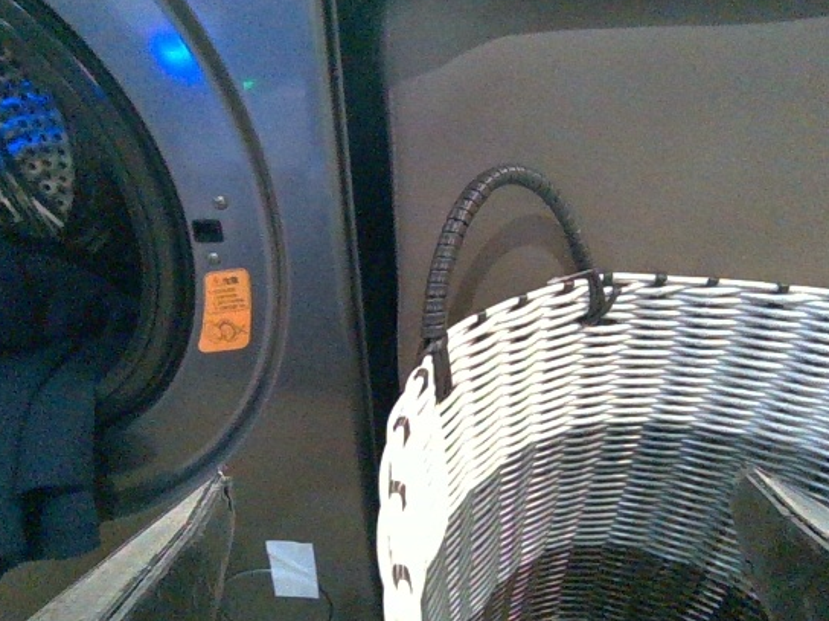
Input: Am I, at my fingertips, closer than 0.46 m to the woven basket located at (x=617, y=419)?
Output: Yes
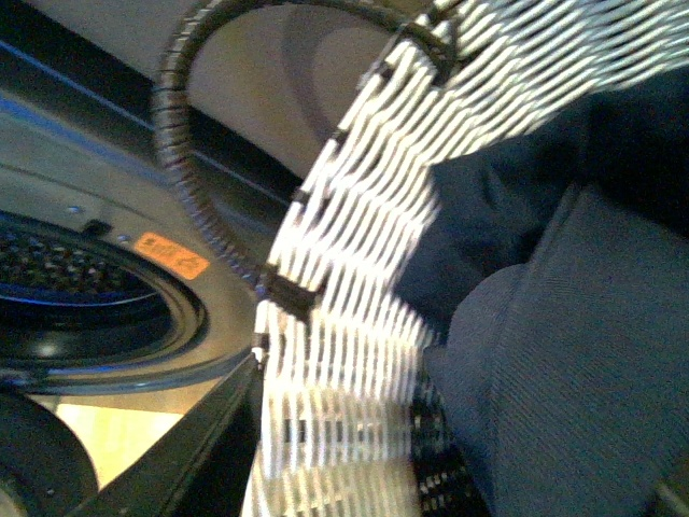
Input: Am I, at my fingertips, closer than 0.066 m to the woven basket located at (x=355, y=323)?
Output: No
